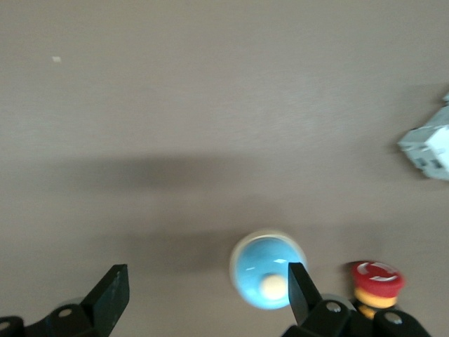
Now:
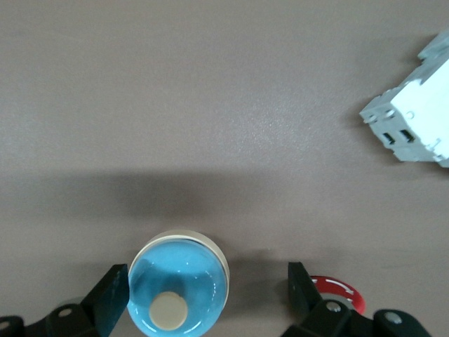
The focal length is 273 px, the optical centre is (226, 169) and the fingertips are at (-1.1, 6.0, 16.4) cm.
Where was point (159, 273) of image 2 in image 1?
[261, 261]
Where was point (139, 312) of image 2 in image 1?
[251, 284]
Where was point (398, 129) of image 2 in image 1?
[429, 159]
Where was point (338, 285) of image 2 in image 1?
[381, 268]
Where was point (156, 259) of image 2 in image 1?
[255, 252]
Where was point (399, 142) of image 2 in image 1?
[428, 167]
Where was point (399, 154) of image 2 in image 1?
[427, 173]
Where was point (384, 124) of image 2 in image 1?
[417, 153]
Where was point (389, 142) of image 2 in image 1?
[419, 164]
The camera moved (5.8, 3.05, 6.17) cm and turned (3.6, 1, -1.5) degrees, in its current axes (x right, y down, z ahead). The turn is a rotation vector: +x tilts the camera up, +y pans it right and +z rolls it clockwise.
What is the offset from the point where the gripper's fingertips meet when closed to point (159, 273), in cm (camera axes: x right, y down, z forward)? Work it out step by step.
Same point in image 1: (261, 261)
Lens distortion: small
Corrected for the turn = (261, 261) rotated by (-3.6, -1, 1.5) degrees = (254, 281)
Disparity in x = 254 − 159 = 95 px
Pixels from centre = 254 − 226 = 28 px
Depth = (focal length × move right − pixels from centre × move ahead) / disparity = (273 × 5.8 − 28 × 6.17) / 95 = (1583.4 − 172.76) / 95 = 1410.64 / 95 = 14.8 cm
Right of the camera = (x − centre x) × depth / focal length = (159 − 226) × 14.8 / 273 = -3.6 cm
Down from the camera = (y − centre y) × depth / focal length = (273 − 169) × 14.8 / 273 = 5.6 cm
From the fingertips = (right, down, depth) − fingertips = (-3.6, 5.6, 14.8) − (-1.1, 6.0, 16.4) = (-2.5, -0.4, -1.6) cm
Between the fingers? maybe
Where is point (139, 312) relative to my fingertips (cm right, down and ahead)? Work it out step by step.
Same point in image 1: (251, 284)
Lens distortion: small
Corrected for the turn = (251, 284) rotated by (-3.6, -1, 1.5) degrees = (244, 305)
Disparity in x = 244 − 139 = 105 px
Pixels from centre = 244 − 226 = 18 px
Depth = (focal length × move right − pixels from centre × move ahead) / disparity = (273 × 5.8 − 18 × 6.17) / 105 = (1583.4 − 111.06) / 105 = 1472.34 / 105 = 14.0 cm
Right of the camera = (x − centre x) × depth / focal length = (139 − 226) × 14.0 / 273 = -4.5 cm
Down from the camera = (y − centre y) × depth / focal length = (312 − 169) × 14.0 / 273 = 7.3 cm
From the fingertips = (right, down, depth) − fingertips = (-4.5, 7.3, 14.0) − (-1.1, 6.0, 16.4) = (-3.4, 1.3, -2.4) cm
Between the fingers? maybe
